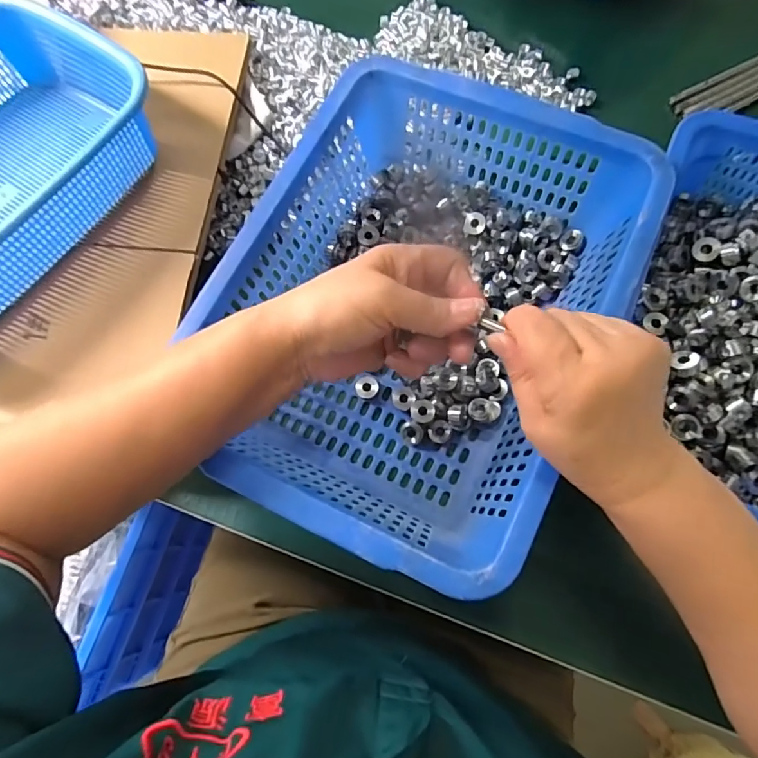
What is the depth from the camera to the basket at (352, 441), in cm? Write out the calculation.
Edges: (502, 88), (311, 531)
Real size across the view ≈ 38.7 cm
Size in the image = √((502 - 311)² + (531 - 88)²) = 482 px
Focal length ≈ 500 px
Distance = focal length · real size / size in the image = 500 · 38.7 / 482 = 40.1 cm
